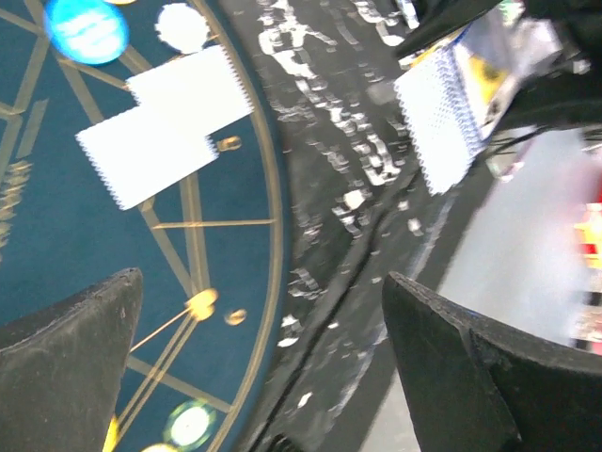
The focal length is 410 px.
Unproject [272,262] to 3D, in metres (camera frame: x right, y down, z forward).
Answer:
(-0.027, 0.033, 0.371)

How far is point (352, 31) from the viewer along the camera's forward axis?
1.471 feet

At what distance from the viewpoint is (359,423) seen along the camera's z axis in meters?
0.441

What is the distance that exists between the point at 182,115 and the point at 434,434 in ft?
0.940

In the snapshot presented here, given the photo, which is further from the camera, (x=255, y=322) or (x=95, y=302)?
(x=255, y=322)

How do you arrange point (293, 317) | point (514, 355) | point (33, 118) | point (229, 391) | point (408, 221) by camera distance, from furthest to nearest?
point (408, 221)
point (293, 317)
point (229, 391)
point (33, 118)
point (514, 355)

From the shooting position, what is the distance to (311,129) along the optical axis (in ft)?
1.345

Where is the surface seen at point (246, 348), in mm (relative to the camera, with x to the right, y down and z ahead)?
(-48, 107, 352)

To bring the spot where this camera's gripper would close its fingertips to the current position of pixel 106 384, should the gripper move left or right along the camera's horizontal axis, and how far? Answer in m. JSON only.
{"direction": "left", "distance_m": 0.041}

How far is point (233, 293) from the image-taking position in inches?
13.57

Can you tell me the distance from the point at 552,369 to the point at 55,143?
0.967 feet

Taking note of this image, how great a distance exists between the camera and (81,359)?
97mm

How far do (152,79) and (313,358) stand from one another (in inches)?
11.64

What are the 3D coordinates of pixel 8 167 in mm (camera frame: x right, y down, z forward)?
(-188, -38, 244)

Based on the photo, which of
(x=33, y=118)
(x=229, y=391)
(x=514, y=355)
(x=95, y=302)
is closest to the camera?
(x=514, y=355)

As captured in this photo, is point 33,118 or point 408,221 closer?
point 33,118

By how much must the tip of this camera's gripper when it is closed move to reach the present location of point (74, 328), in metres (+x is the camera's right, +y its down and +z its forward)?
(-0.039, 0.006, -0.055)

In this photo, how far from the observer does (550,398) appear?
0.065 metres

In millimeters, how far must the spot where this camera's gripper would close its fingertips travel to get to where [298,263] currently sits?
247

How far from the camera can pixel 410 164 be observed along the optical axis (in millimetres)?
506

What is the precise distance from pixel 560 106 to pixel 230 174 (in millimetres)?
234

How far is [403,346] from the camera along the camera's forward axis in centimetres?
12.8

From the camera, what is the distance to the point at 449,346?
98 mm

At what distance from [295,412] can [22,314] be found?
10.24 inches

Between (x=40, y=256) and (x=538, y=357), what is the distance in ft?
0.919

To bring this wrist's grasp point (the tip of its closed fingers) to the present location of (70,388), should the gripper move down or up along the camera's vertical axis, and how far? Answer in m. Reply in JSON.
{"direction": "down", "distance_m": 0.019}

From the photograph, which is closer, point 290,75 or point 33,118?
point 33,118
